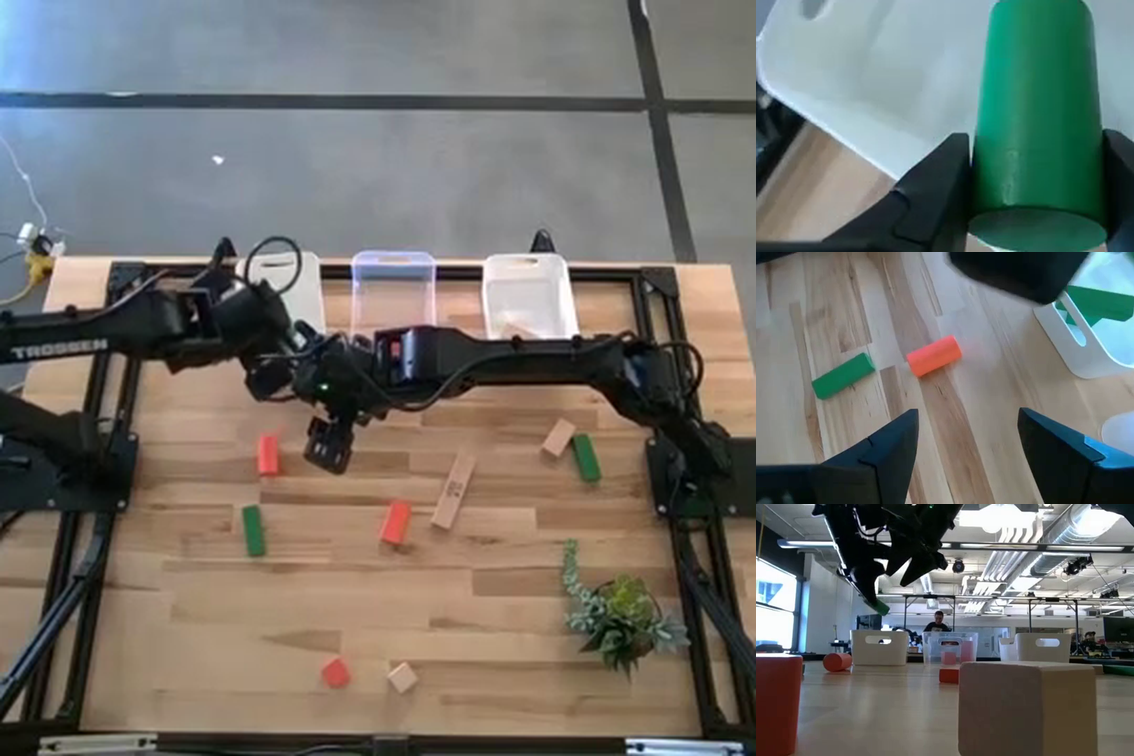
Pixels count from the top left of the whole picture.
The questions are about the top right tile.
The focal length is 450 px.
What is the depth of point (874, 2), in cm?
29.4
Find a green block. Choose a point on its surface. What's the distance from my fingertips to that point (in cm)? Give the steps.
Where the fingertips would meet: pixel (1033, 157), depth ≈ 11.0 cm
Green block: pixel (1034, 129), depth ≈ 9.1 cm
Ahead = object depth − fingertip depth = 9.1 − 11.0 = -1.9 cm
Right of the fingertips ≈ -0.1 cm
Down from the fingertips ≈ -0.9 cm
Distance = √(ahead² + right² + down²) = √((-1.9)² + (-0.1)² + (-0.9)²) = 2.1 cm
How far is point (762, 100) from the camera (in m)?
0.317
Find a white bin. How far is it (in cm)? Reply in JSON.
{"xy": [960, 33], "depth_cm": 28.6}
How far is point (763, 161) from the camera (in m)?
0.316
